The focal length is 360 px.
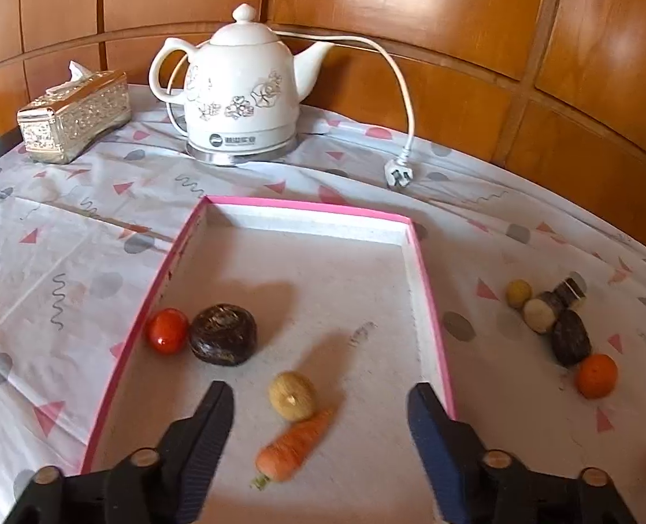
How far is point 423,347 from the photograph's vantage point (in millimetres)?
227

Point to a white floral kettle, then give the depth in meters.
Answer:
(239,92), 0.359 meters

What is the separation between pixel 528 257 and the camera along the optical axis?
350mm

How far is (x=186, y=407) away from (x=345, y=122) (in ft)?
1.410

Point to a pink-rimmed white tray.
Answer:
(380, 296)

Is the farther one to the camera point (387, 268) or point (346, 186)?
point (346, 186)

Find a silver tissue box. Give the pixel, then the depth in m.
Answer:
(74, 124), 0.398 m

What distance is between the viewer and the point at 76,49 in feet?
1.753

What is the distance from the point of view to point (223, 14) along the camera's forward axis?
0.451m

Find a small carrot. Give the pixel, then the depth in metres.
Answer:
(292, 451), 0.157 metres

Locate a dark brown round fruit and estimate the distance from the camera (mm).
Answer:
[223, 335], 200 mm

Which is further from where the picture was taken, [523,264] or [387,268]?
[523,264]

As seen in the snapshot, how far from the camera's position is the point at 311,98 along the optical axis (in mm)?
502

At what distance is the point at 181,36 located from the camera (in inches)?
19.25

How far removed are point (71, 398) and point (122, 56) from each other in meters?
0.664

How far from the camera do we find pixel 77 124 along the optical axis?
0.402m

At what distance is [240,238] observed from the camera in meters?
0.304

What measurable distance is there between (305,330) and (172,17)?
23.03 inches

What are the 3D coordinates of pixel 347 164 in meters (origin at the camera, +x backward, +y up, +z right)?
(-0.439, 0.124, 0.031)

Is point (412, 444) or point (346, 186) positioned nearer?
point (412, 444)

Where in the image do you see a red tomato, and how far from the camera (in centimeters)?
(167, 330), 19.7 centimeters

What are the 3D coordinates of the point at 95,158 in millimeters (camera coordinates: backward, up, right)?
(-410, 154, -317)

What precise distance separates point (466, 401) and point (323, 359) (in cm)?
10.1
